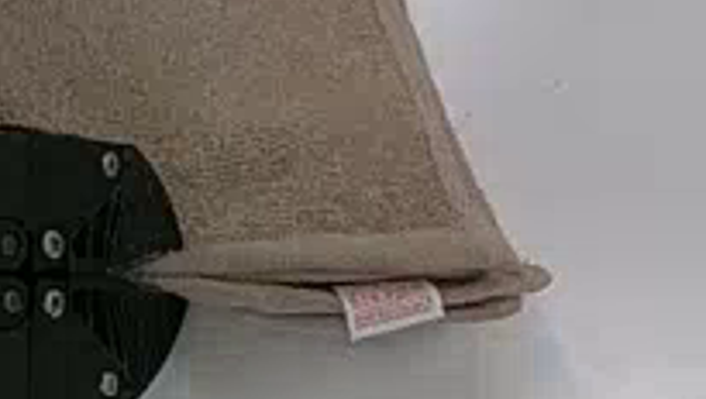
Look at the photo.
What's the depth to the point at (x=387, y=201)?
25 centimetres

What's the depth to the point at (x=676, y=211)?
30 centimetres

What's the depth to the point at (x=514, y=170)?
29 centimetres

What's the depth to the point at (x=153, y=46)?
25 centimetres

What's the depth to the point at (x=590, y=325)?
26 centimetres

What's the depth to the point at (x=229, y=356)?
22 centimetres

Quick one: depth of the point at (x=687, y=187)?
31 centimetres

